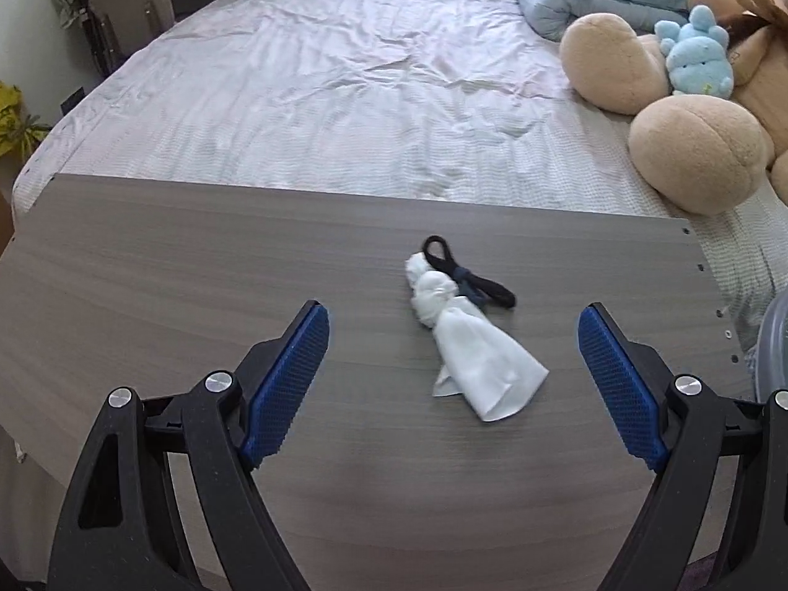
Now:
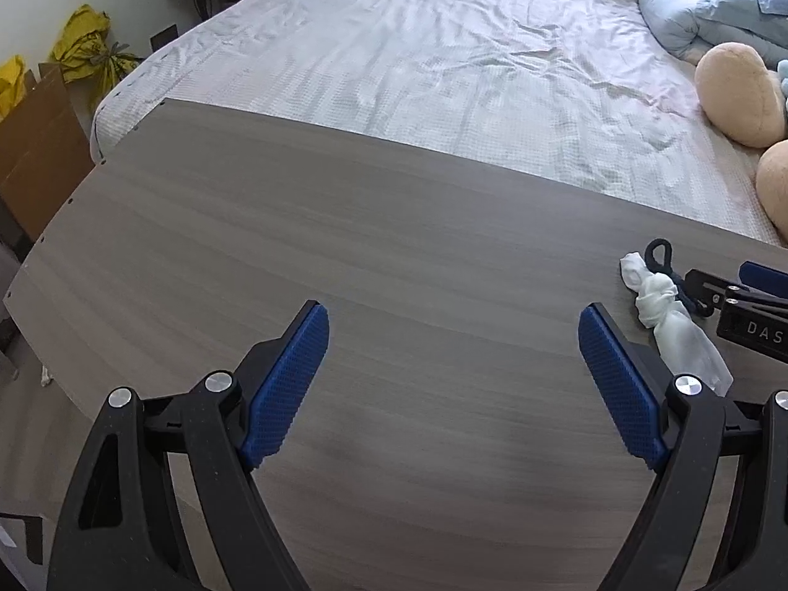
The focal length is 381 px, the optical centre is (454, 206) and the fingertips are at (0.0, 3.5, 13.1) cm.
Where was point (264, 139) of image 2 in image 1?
[134, 201]
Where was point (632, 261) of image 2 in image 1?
[412, 261]
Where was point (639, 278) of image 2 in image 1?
[415, 278]
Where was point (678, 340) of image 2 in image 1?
[453, 338]
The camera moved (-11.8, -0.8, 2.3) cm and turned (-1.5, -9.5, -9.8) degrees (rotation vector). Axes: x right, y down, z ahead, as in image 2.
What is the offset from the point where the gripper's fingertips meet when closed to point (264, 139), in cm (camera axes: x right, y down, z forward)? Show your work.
Match in image 1: (134, 201)
Lens distortion: too large to triangulate
Estimated depth ~ 30.9 cm
Right of the camera ~ -17.2 cm
Down from the camera ~ -6.0 cm
From the fingertips = (right, down, depth) - fingertips = (-17.2, -6.0, 30.9) - (0.0, 3.5, 13.1) = (-17.2, -9.5, 17.8) cm
Between the fingers? no
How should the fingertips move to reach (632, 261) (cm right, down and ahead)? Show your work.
Match in image 1: (412, 261)
Lens distortion: too large to triangulate
Estimated depth ~ 24.9 cm
Right of the camera ~ 12.7 cm
Down from the camera ~ 3.9 cm
From the fingertips = (right, down, depth) - fingertips = (12.7, 3.9, 24.9) - (0.0, 3.5, 13.1) = (12.7, 0.4, 11.8) cm
Between the fingers? no
